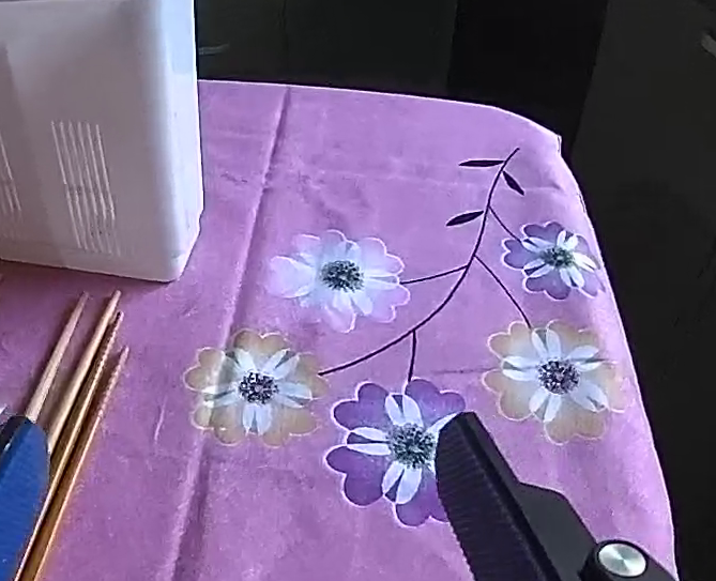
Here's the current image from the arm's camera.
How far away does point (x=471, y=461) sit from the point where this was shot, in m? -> Point (x=471, y=461) sits about 0.103 m away.
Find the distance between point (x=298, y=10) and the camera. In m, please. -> Roughly 1.754 m.
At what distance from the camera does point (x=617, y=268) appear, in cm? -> It's roughly 106.7 cm from the lens.
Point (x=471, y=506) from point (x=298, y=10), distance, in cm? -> Close to 185.8 cm.
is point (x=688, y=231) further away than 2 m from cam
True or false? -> False.
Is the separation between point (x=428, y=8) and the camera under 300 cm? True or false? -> True.
